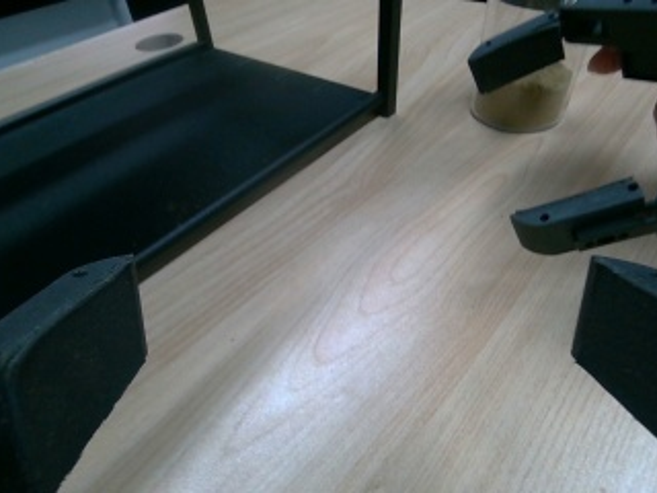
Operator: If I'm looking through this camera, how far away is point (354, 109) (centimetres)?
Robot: 26.7 centimetres
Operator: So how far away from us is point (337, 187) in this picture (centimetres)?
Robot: 23.3 centimetres
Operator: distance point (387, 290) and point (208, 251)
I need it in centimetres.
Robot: 8.1 centimetres
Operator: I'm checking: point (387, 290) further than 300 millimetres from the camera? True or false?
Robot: false
